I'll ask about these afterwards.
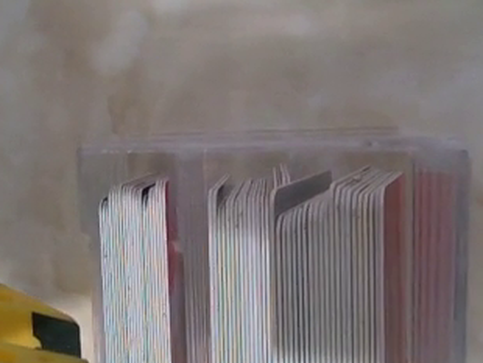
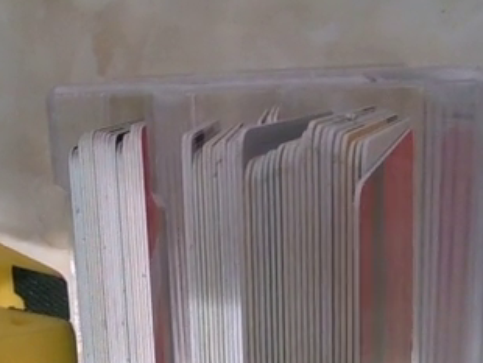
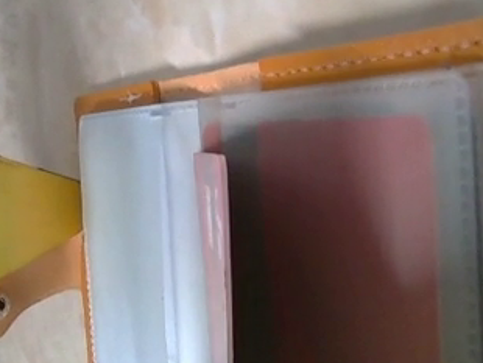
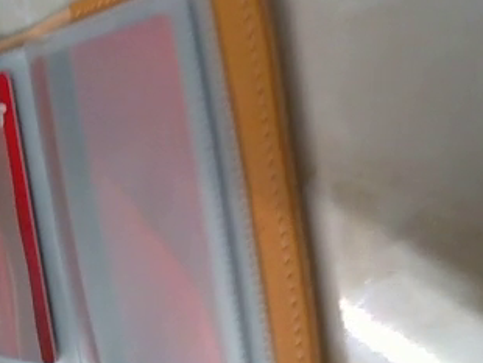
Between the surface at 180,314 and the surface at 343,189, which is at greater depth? The surface at 180,314.
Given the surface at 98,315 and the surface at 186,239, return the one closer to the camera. The surface at 186,239.
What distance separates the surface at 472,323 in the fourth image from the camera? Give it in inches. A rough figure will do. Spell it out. Four inches.
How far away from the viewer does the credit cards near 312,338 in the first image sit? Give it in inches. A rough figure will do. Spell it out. Four inches.
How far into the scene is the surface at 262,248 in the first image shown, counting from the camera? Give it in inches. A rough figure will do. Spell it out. Five inches.
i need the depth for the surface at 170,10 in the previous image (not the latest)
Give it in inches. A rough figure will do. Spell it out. Six inches.
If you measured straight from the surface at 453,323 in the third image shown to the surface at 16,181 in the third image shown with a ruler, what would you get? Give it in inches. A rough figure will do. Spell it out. Five inches.
